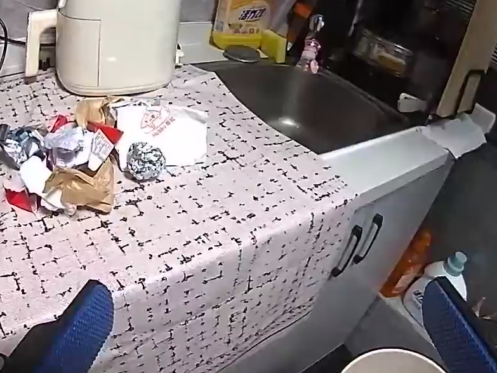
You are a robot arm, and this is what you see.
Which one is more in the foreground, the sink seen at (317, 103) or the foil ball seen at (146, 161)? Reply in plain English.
In the comparison between the sink seen at (317, 103) and the foil ball seen at (146, 161), the closer to the camera is the foil ball.
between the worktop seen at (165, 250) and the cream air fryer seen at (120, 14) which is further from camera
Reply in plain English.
In this photo, of the worktop seen at (165, 250) and the cream air fryer seen at (120, 14), the more distant one is the cream air fryer.
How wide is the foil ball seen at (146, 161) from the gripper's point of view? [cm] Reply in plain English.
The width across the foil ball seen at (146, 161) works out to 4.7 cm.
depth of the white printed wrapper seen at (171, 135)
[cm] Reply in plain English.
From the viewpoint of this photo, the white printed wrapper seen at (171, 135) is 48.0 cm away.
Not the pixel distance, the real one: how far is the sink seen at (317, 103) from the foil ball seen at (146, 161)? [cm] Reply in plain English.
The distance separating the sink seen at (317, 103) and the foil ball seen at (146, 161) is roughly 55.2 cm.
